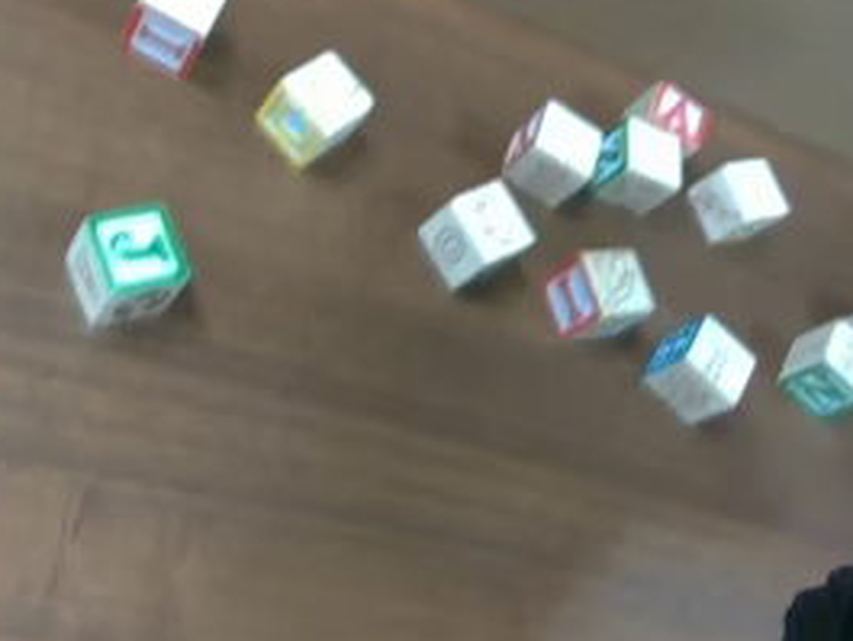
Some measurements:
Query: Tell me how wide the green-faced cube at (127, 259) is. [cm] Number only.
Result: 3.9
Query: depth of the green-faced cube at (127, 259)
[cm] Number only.
Result: 34.8
